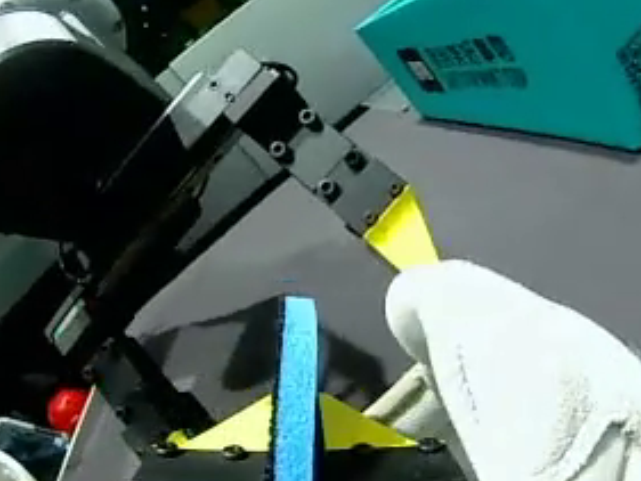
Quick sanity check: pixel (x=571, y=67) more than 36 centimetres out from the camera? no
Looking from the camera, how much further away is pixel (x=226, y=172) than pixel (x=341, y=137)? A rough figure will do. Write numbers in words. two hundred thirty-five centimetres
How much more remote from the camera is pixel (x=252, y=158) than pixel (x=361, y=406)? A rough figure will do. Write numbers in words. two hundred twenty-four centimetres
